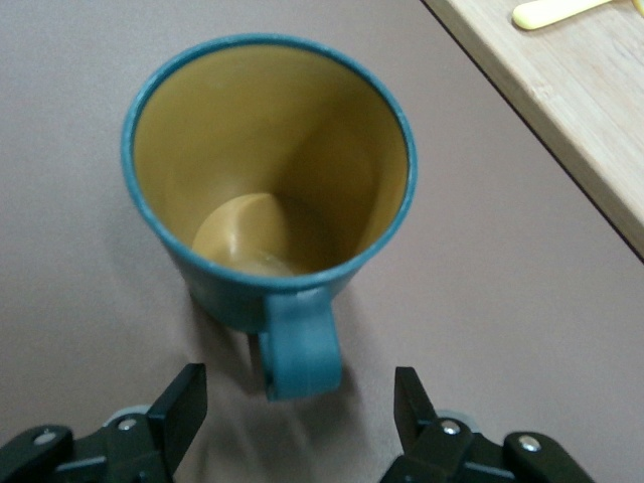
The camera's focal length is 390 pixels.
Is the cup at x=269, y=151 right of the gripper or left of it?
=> I'm going with left.
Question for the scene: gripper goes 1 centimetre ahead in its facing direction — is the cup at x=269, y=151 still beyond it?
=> yes
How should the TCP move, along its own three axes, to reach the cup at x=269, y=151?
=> It's 1.5 cm left, 10.3 cm up and 2.1 cm forward.
